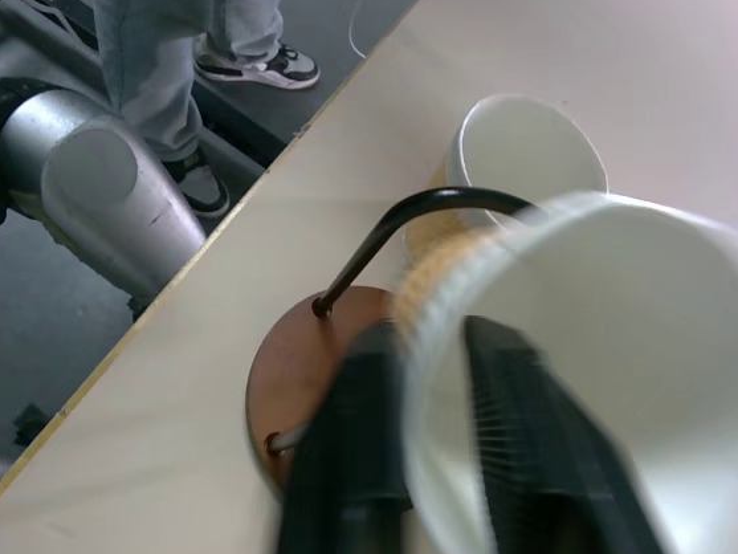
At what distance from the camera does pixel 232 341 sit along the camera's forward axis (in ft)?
0.785

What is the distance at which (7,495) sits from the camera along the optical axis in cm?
19.8

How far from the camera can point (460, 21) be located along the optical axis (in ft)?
1.174

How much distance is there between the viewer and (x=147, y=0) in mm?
678

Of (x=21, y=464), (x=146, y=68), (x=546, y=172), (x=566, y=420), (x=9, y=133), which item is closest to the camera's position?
(x=566, y=420)

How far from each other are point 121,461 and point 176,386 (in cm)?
3.6

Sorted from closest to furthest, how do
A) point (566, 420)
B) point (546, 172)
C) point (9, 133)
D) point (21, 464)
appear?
point (566, 420) < point (21, 464) < point (546, 172) < point (9, 133)

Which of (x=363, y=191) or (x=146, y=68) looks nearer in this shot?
(x=363, y=191)

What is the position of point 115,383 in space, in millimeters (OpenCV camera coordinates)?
(-106, 45, 220)

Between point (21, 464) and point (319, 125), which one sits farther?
point (319, 125)

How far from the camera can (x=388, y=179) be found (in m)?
0.293

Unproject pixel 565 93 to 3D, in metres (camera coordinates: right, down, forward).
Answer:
(0.141, -0.132, 0.371)

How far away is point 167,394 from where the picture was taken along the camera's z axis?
0.225 m

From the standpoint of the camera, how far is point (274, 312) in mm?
250

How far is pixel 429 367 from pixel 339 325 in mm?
166

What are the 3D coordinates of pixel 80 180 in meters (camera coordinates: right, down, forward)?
(-0.181, -0.060, 0.326)

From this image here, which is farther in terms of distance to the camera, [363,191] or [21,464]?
[363,191]

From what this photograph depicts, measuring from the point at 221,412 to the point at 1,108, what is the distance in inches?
9.84

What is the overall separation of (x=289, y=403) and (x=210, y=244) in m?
0.084

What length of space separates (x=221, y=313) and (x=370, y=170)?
0.114 m

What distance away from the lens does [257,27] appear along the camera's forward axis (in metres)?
0.960

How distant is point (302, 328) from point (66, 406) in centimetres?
10.2

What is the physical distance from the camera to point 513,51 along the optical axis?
0.367m
